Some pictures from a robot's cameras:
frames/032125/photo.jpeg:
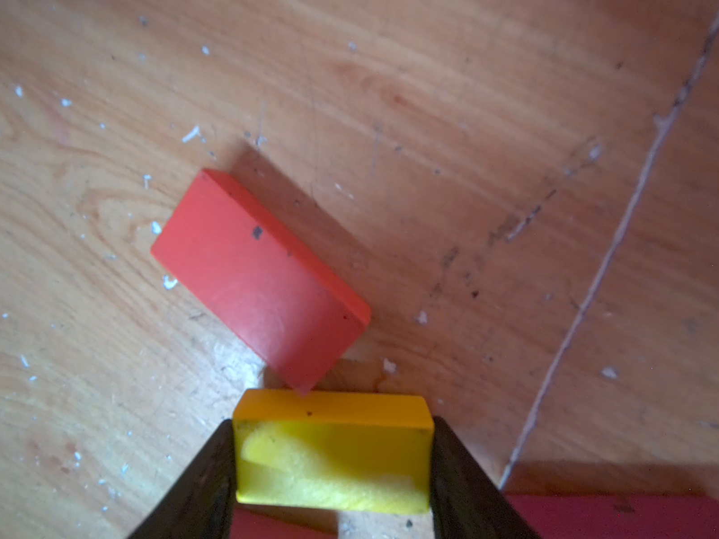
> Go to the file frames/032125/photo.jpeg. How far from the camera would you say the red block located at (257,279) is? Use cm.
around 8.6 cm
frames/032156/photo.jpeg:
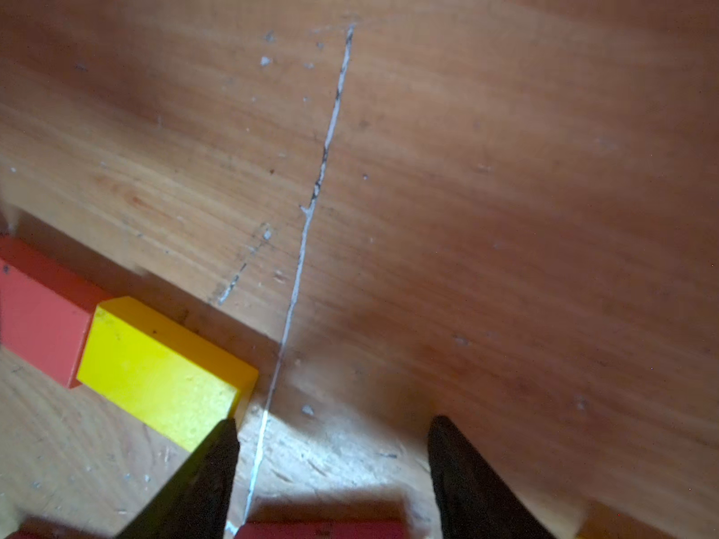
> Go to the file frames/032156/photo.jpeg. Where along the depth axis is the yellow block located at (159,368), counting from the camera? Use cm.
around 9.7 cm
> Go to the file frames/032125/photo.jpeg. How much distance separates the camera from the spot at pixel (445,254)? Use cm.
around 9.5 cm
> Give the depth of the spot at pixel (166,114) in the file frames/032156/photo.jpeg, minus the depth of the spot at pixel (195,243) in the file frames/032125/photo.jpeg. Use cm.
2.1 cm
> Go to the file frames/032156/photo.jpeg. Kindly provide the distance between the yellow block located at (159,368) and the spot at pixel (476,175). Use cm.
around 11.8 cm
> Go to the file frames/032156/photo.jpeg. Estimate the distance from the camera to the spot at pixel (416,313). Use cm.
around 10.0 cm
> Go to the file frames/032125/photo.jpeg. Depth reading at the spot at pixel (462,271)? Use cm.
around 9.5 cm
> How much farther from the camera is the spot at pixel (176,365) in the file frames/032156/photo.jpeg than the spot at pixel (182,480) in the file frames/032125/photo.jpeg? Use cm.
2.8 cm
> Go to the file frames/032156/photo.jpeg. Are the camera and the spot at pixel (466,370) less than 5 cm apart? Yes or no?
no
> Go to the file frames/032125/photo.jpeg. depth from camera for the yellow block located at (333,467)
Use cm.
around 8.4 cm
